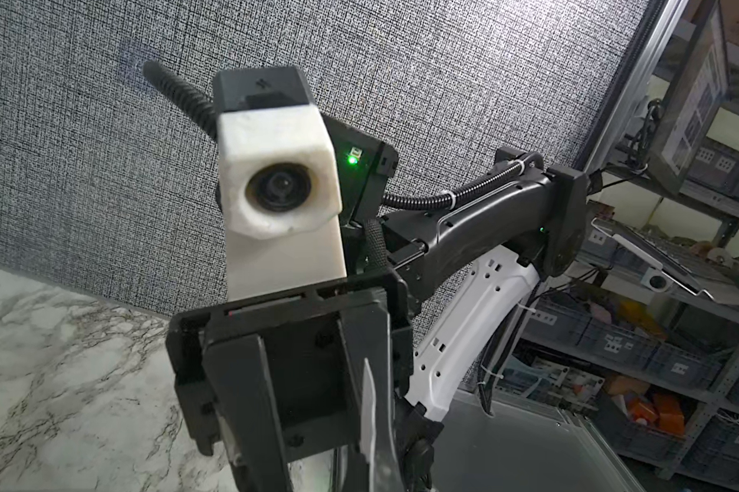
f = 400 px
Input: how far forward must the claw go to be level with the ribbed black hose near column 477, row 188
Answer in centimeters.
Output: about 26.9 centimeters
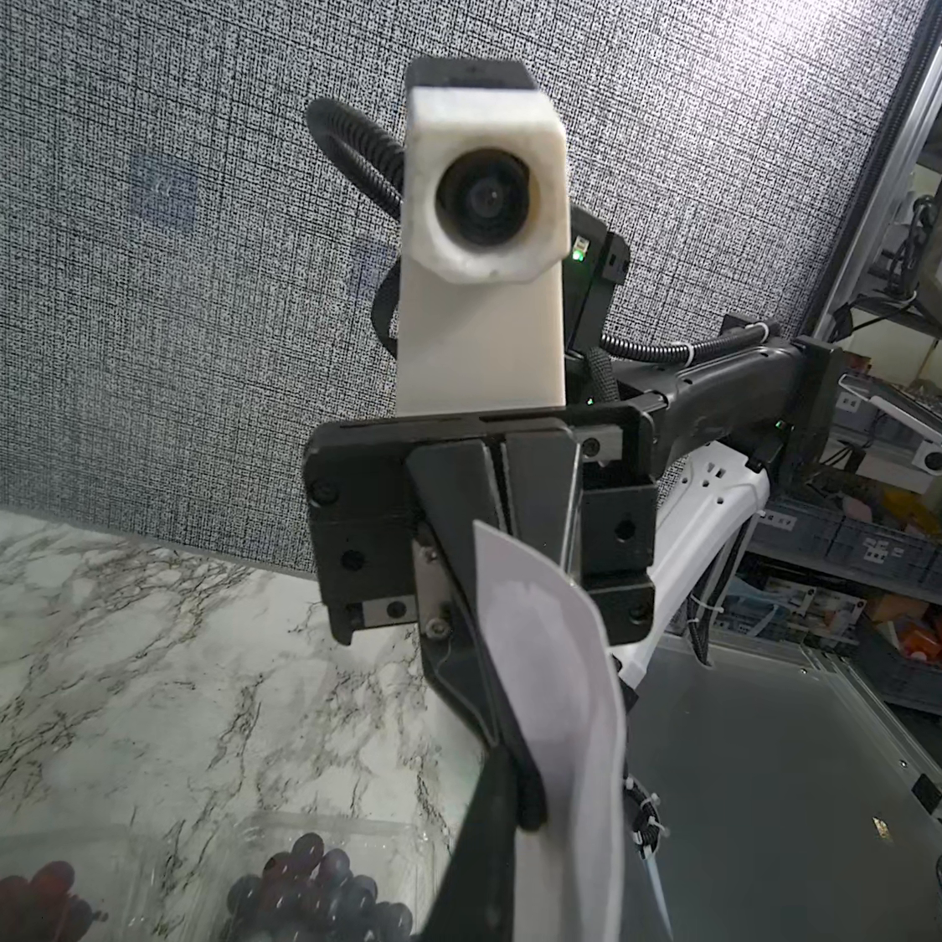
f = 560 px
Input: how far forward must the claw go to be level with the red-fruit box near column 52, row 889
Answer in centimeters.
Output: about 9.4 centimeters
